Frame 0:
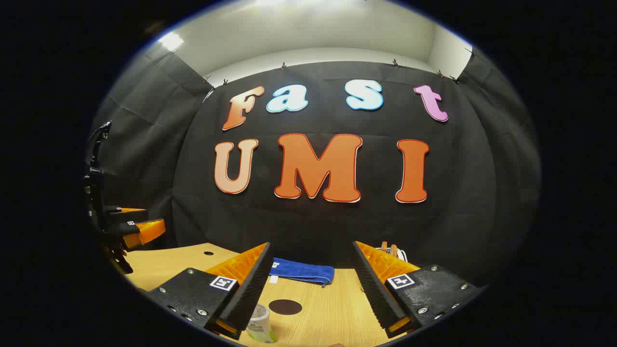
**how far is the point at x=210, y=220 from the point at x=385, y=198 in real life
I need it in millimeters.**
~827mm

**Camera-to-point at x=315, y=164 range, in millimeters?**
~576mm

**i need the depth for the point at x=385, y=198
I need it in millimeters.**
~505mm

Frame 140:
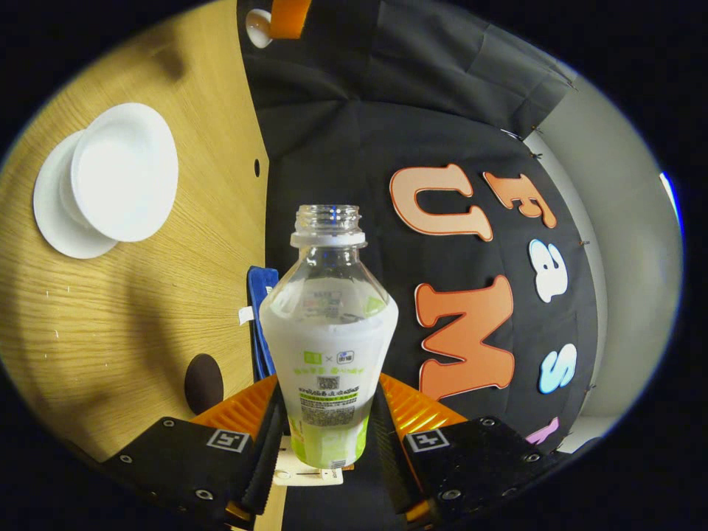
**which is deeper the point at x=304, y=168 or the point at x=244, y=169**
The point at x=304, y=168

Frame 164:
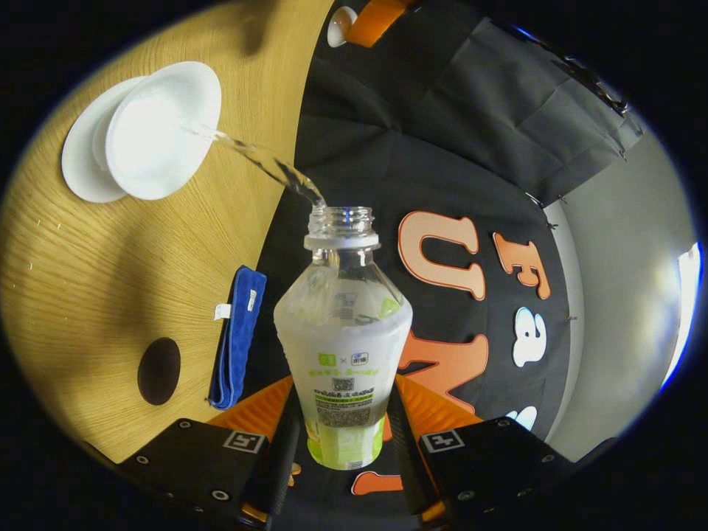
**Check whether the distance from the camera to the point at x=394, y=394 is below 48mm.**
No

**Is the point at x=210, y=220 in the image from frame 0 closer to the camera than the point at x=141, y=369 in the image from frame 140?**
No

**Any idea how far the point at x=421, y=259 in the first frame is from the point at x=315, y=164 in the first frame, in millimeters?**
~641mm

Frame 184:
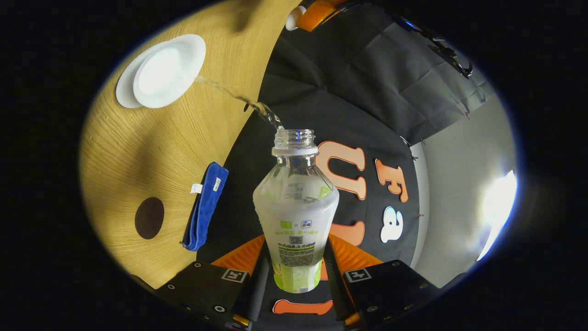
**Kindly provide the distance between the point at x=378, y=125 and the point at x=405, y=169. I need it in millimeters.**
~420mm

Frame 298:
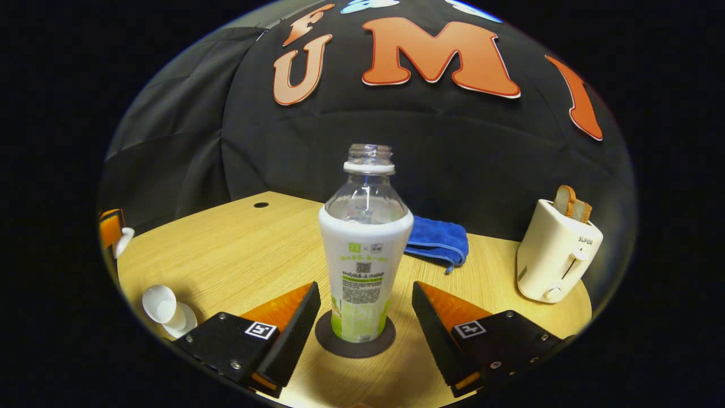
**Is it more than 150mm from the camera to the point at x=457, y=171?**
Yes

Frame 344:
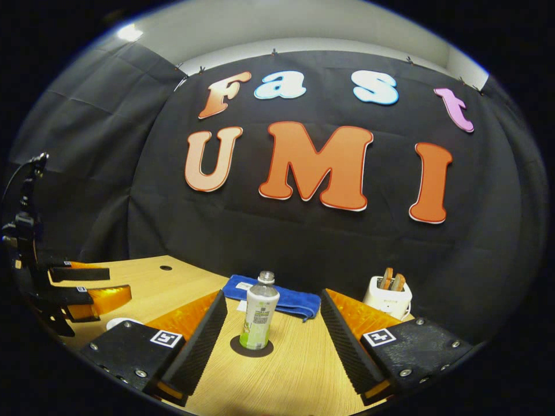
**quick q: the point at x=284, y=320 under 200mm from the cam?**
No

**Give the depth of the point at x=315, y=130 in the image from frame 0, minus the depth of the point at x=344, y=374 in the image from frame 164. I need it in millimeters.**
523mm

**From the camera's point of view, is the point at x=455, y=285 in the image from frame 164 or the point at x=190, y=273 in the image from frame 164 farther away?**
The point at x=455, y=285 in the image from frame 164

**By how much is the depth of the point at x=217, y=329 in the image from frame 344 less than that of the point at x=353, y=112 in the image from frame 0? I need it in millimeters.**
489mm

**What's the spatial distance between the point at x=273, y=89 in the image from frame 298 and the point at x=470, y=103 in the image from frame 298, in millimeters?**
~589mm

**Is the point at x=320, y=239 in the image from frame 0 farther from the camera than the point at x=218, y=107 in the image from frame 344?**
No

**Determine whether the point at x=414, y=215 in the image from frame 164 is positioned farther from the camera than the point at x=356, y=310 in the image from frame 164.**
Yes

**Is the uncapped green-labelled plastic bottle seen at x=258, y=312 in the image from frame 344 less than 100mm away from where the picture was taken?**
No

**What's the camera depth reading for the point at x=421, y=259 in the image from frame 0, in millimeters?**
~433mm

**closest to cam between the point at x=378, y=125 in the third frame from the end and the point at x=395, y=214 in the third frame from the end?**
The point at x=395, y=214 in the third frame from the end

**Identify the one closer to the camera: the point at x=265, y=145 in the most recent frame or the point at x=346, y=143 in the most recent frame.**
The point at x=346, y=143 in the most recent frame

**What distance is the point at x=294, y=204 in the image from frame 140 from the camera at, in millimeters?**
~594mm

